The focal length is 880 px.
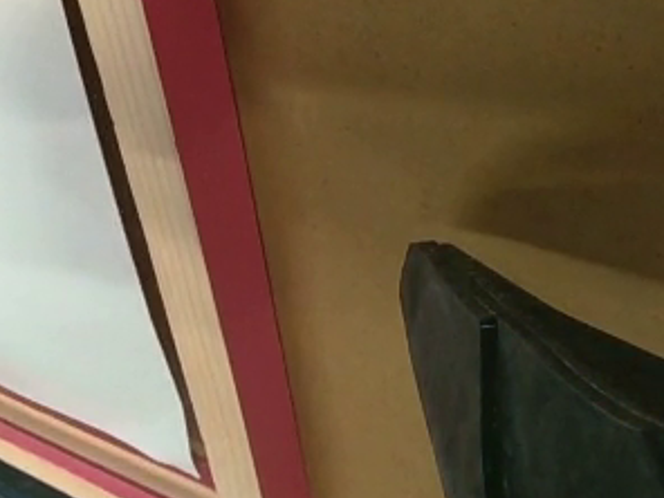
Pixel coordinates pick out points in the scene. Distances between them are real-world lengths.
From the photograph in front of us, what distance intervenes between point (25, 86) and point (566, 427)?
14.5 cm

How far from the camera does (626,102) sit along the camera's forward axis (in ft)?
0.446

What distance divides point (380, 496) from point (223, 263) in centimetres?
8.6

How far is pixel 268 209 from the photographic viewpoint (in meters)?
0.187

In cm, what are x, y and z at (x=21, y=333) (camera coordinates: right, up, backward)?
(-9.5, -2.6, -26.4)

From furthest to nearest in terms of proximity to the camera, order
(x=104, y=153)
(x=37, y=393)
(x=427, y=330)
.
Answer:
(x=37, y=393)
(x=104, y=153)
(x=427, y=330)

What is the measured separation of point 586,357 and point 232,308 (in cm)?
10.3

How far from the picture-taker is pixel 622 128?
139 mm

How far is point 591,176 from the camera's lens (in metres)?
0.147

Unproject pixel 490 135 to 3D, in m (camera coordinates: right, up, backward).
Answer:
(0.026, 0.019, -0.150)

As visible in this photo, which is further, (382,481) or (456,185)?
(382,481)

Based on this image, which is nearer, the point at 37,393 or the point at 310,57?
the point at 310,57

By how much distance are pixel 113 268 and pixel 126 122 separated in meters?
0.066

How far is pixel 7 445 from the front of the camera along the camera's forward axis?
11.56 inches

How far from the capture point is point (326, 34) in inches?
5.98

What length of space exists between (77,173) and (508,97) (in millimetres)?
103

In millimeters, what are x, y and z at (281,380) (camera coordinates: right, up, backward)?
(-13, -31, -217)

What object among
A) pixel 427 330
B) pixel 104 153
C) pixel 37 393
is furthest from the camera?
pixel 37 393

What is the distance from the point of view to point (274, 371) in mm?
214

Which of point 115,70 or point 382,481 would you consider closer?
point 115,70

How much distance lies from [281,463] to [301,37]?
0.386 ft

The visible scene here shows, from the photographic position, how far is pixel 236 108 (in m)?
0.172

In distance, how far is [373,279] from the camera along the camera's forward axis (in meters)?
0.185
